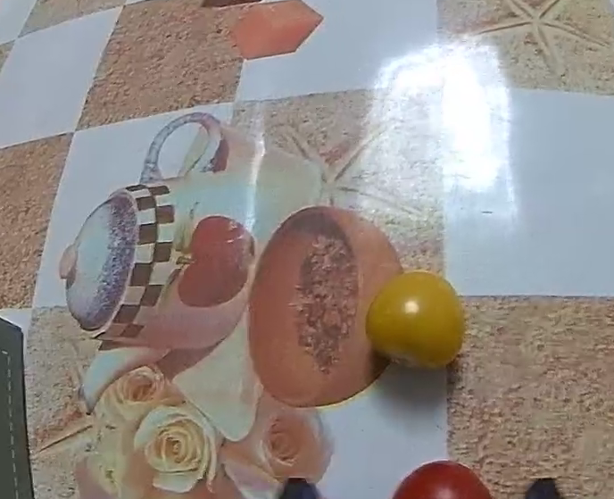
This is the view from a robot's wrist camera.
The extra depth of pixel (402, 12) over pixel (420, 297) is 2.4 inches.
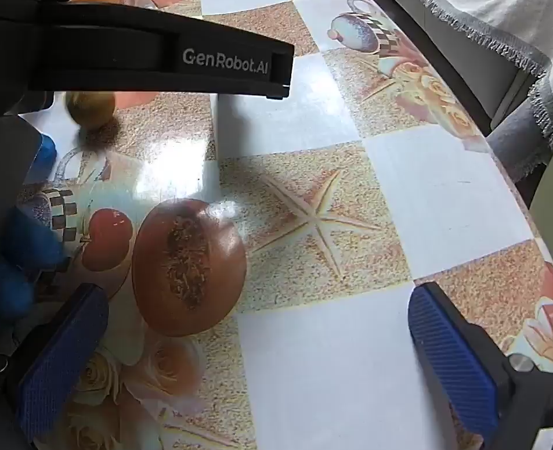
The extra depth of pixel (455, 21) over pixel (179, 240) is 21.7 inches.
